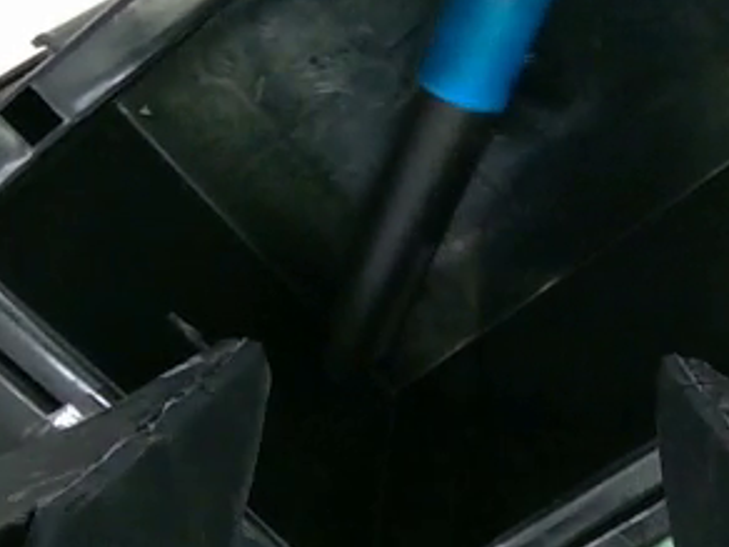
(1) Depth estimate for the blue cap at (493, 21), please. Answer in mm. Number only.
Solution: 196
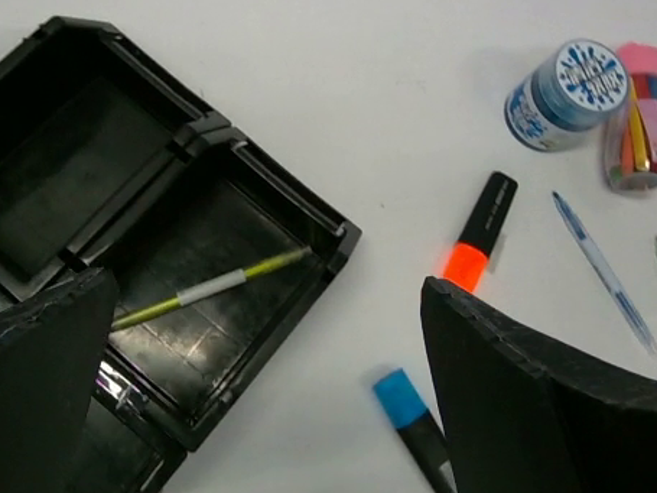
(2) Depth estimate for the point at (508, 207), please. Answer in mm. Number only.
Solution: 456
